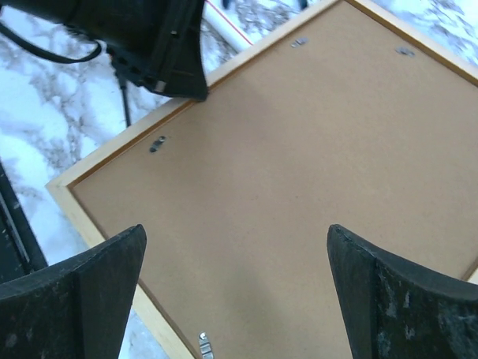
the white pipe at (231,33)/the small metal clip at (205,346) closer to jaws ... the small metal clip
